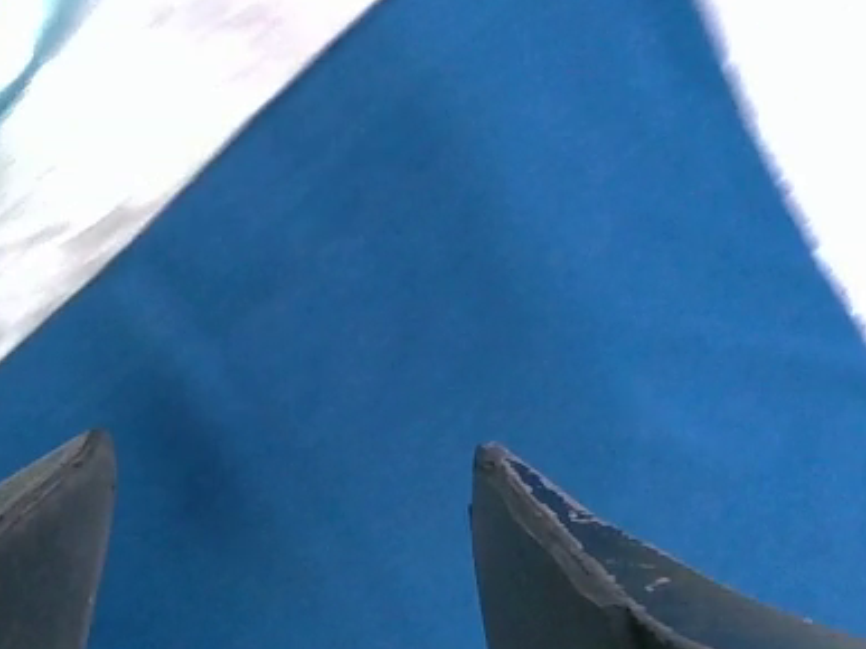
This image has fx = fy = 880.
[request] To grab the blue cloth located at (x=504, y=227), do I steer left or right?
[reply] Right.
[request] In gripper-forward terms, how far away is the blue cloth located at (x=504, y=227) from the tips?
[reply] 13.5 cm.
